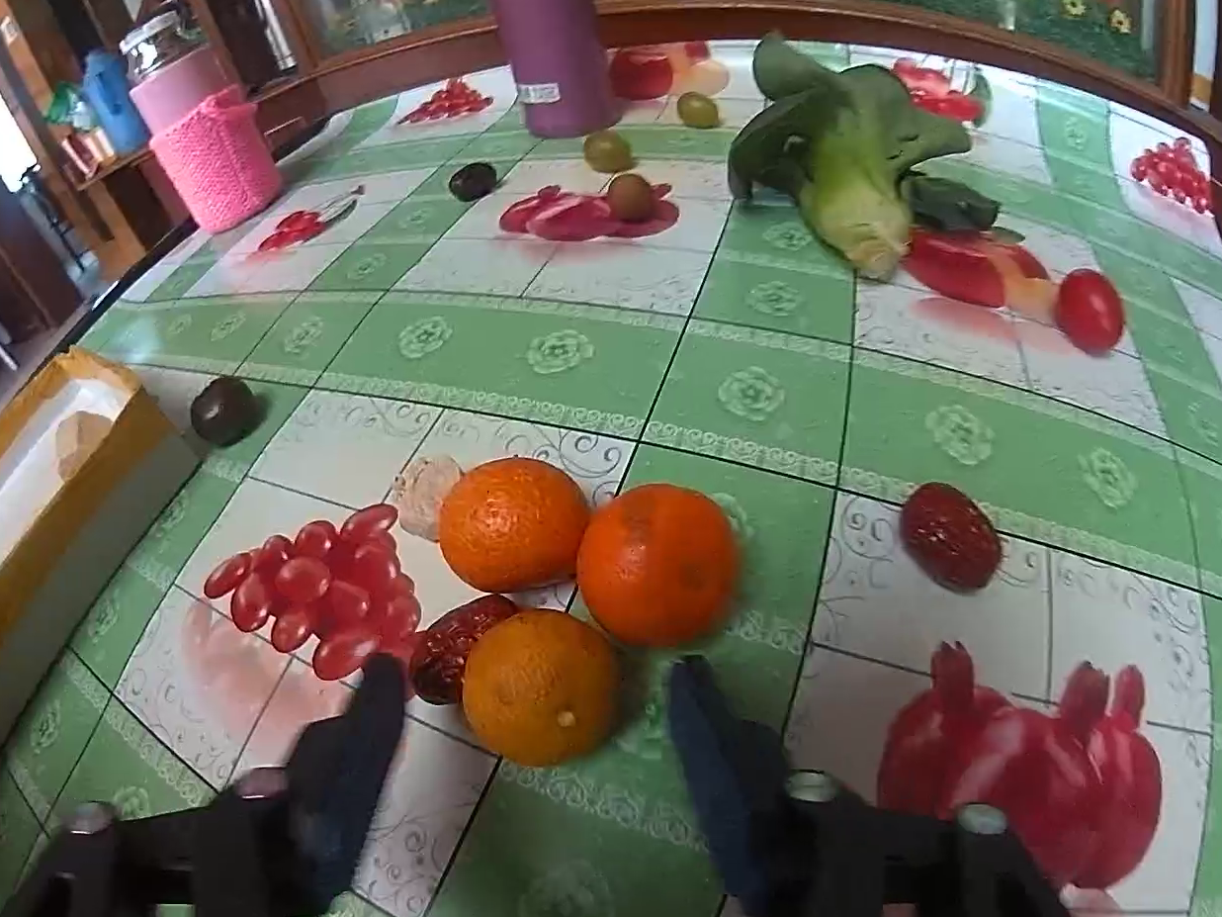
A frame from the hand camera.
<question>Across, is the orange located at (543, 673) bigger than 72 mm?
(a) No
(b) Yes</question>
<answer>a</answer>
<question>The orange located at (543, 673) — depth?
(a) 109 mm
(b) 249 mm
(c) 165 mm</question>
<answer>a</answer>
